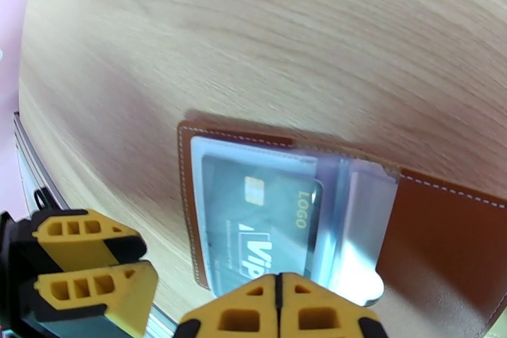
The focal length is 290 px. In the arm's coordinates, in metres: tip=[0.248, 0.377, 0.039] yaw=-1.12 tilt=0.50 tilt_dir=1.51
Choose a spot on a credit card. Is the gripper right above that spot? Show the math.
Credit card: pixel (261, 210)
Where the gripper would land: (305, 254)
Error right in the picture: about -0.019 m
Error up in the picture: about 0.017 m
Picture right, in the arm's axes = (cos(yaw), sin(yaw)) = (cos(-1.12), sin(-1.12)) = (0.436, -0.900)
Picture up, in the arm's axes = (-sin(yaw), cos(yaw)) = (0.900, 0.436)
Move = error right * picture right + error up * picture up = -0.019 * (0.436, -0.900) + 0.017 * (0.900, 0.436) = (0.007, 0.025) m
Target = tip + move = (0.248, 0.377) + (0.007, 0.025) = (0.255, 0.402) m
Length of the move = sqrt(0.007^2 + 0.025^2) = 0.026 m
Lined up (within 0.02 m)? 0.026 >= 0.02, so no
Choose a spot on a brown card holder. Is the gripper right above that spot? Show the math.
Brown card holder: pixel (458, 255)
Where the gripper would land: (305, 254)
Error right in the picture: about 0.063 m
Error up in the picture: about 0.006 m
Picture right, in the arm's axes = (cos(yaw), sin(yaw)) = (cos(-1.12), sin(-1.12)) = (0.436, -0.900)
Picture up, in the arm's axes = (-sin(yaw), cos(yaw)) = (0.900, 0.436)
Move = error right * picture right + error up * picture up = 0.063 * (0.436, -0.900) + 0.006 * (0.900, 0.436) = (0.033, -0.054) m
Target = tip + move = (0.248, 0.377) + (0.033, -0.054) = (0.281, 0.323) m
Length of the move = sqrt(0.033^2 + (-0.054)^2) = 0.063 m
Lined up (within 0.02 m)? 0.063 >= 0.02, so no
